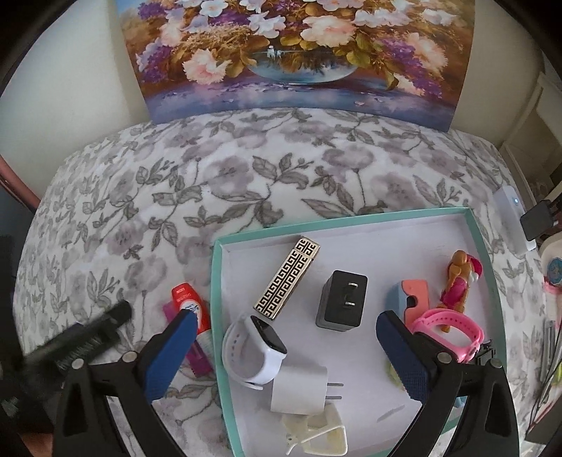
The segment joining the red tube at pixel (188, 303) and the floral cloth at pixel (211, 182) has a length of 15.6 centimetres.
The segment joining the gold-patterned case at pixel (286, 280) and the white charger at pixel (299, 387) has a length of 9.3 centimetres.
The segment joining the black charger at pixel (341, 299) and the small figurine at pixel (458, 280) has a length of 12.5 centimetres.
The object referred to as the gold-patterned case is roughly 8.1 centimetres long.
The range from the camera to the floral cloth is 26.0 centimetres.
Side to side, the width of the gold-patterned case is about 2.1 centimetres.
